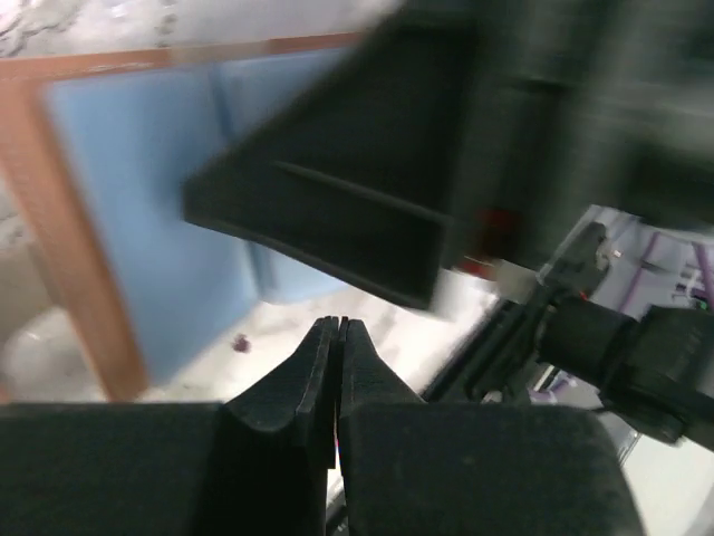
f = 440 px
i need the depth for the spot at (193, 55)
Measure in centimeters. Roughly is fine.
15 centimeters from the camera.

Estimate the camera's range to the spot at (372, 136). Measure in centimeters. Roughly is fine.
The spot at (372, 136) sits about 10 centimeters away.

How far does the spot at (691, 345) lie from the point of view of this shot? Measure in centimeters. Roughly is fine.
28 centimeters, roughly.

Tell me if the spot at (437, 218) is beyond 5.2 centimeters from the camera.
yes

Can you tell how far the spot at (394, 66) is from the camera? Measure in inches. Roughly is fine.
I'd estimate 4 inches.

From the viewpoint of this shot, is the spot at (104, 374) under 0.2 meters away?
yes

